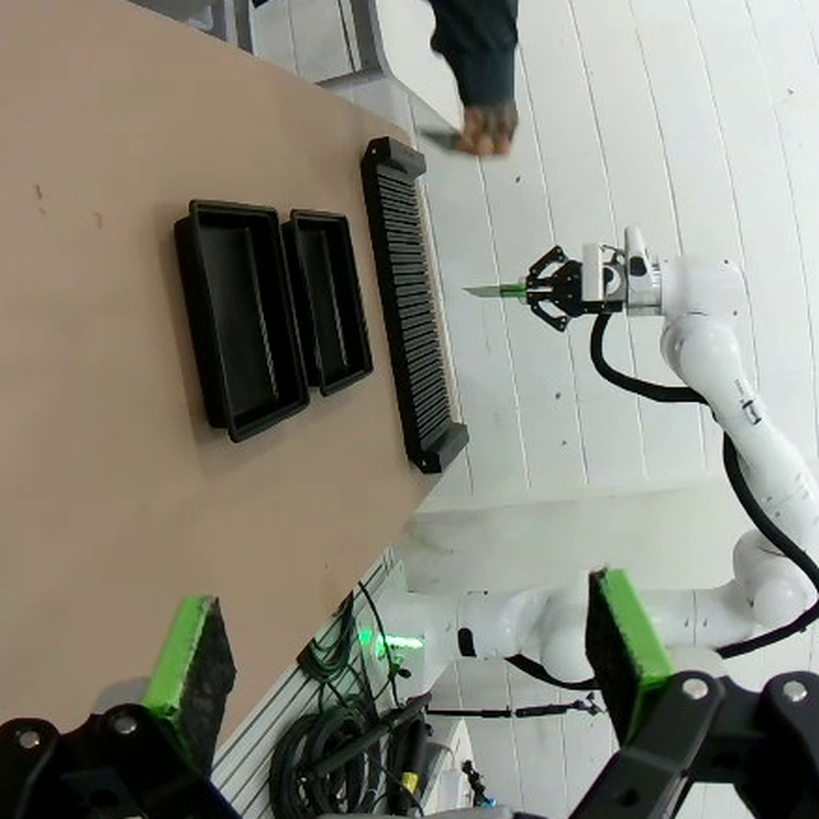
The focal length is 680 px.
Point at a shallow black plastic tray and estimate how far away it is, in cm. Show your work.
Position in the image: (230, 247)
Edges: (221, 203), (261, 428)
Size in the image = sqrt((261 - 221)^2 + (428 - 203)^2) = 229 px
Actual size: about 18.9 cm
Depth = focal length * actual size / size in the image = 680 * 18.9 / 229 = 56.1 cm
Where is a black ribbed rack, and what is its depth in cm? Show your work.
Position in the image: (393, 165)
Edges: (387, 139), (440, 471)
Size in the image = sqrt((440 - 387)^2 + (471 - 139)^2) = 336 px
Actual size: about 47.6 cm
Depth = focal length * actual size / size in the image = 680 * 47.6 / 336 = 96.3 cm
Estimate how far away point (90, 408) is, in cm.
39.8
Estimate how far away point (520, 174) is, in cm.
202.8
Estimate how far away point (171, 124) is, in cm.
49.6
